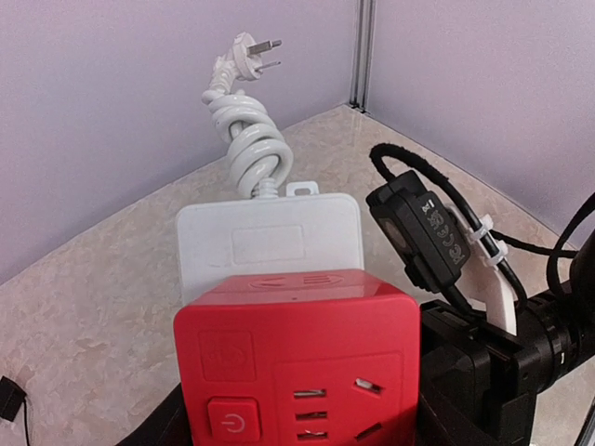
Looking at this photo, what's the depth of the surface at (250,141)? [centimetres] Round it.

Around 15 centimetres.

Which has the larger depth value, the surface at (390,391) or the surface at (459,247)?

The surface at (459,247).

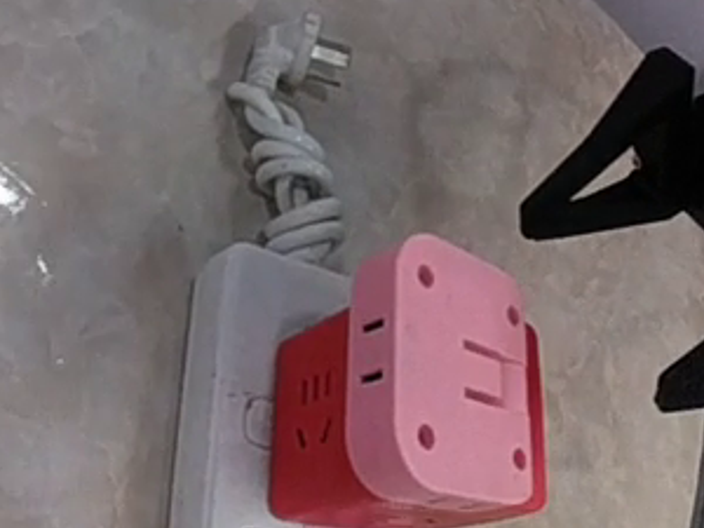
Looking at this photo, what's the depth of the surface at (19,24)? [centimetres] Round it.

Around 29 centimetres.

Which has the larger depth value, the surface at (144,510) or the surface at (585,369)?

The surface at (585,369).

